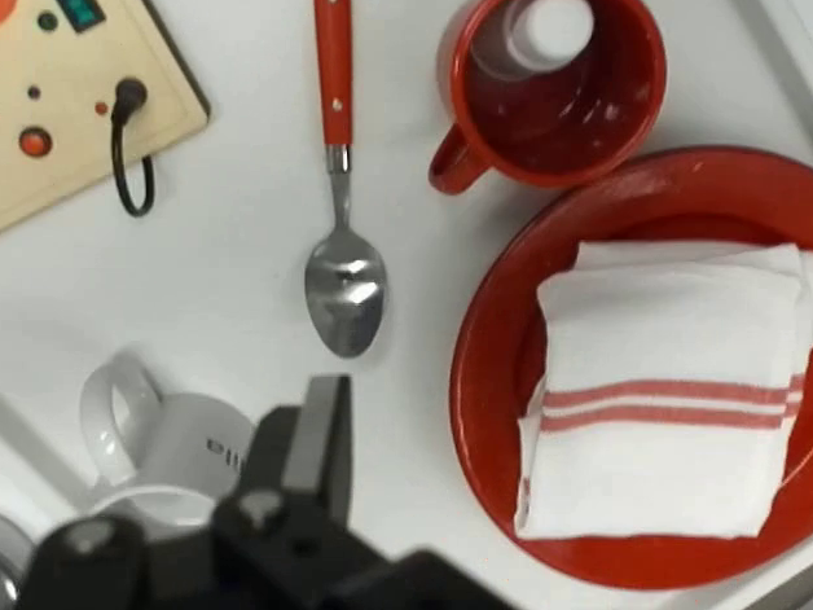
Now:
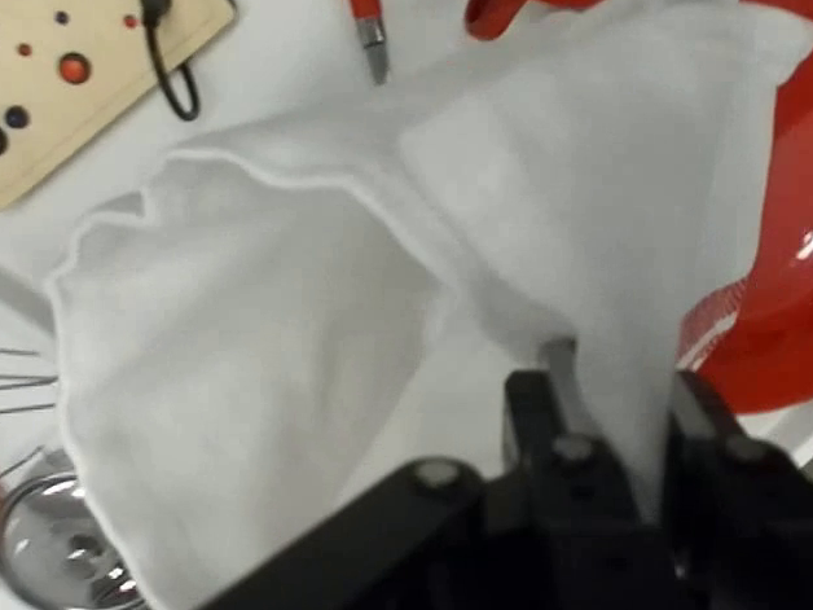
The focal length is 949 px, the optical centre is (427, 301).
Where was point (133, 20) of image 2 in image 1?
[105, 107]
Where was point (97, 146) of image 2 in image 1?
[43, 218]
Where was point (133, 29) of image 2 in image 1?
[103, 116]
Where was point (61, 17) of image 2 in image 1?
[33, 92]
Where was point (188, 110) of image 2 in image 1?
[138, 205]
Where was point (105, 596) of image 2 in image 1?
out of view
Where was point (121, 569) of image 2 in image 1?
out of view
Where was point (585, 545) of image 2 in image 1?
on the gripper
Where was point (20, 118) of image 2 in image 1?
out of view
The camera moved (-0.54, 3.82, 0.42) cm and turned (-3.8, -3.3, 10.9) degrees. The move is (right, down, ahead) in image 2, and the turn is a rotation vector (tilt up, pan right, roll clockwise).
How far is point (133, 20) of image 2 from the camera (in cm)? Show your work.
In image 1: (105, 107)
Lens distortion: small
Without the rotation = (105, 107) rotated by (3.8, 3.3, -10.9) degrees = (124, 105)
Shift in y = 105 - 20 = 85 px
Pixels from centre = 105 - 301 = -196 px
Depth = (focal length * move down - pixels from centre * move ahead) / shift = (949 * 3.82 - (-196) * 0.42) / 85 = (3625.18 - (-82.32)) / 85 = 3707.5 / 85 = 43.6 cm
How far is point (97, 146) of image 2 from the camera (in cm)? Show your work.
In image 1: (43, 218)
Lens distortion: small
Without the rotation = (43, 218) rotated by (3.8, 3.3, -10.9) degrees = (89, 225)
Shift in y = 225 - 146 = 79 px
Pixels from centre = 225 - 301 = -76 px
Depth = (focal length * move down - pixels from centre * move ahead) / shift = (949 * 3.82 - (-76) * 0.42) / 79 = (3625.18 - (-31.92)) / 79 = 3657.1 / 79 = 46.3 cm
